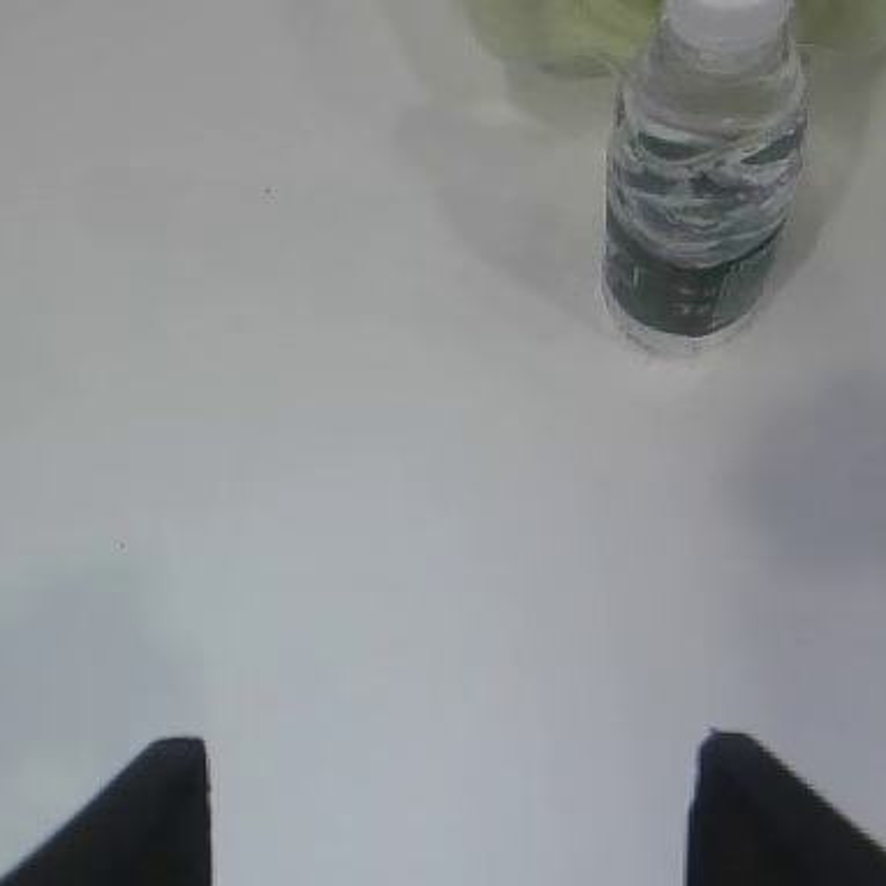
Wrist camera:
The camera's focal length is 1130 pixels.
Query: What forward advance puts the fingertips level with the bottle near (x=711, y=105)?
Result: 0.225 meters.
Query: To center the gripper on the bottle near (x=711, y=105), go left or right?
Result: Right.
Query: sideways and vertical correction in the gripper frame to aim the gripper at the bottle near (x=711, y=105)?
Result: Right: 0.073 meters, up: 0.066 meters.
